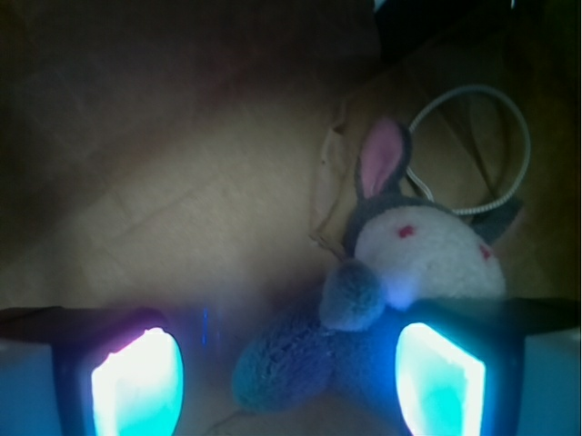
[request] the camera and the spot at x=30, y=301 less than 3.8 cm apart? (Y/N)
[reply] N
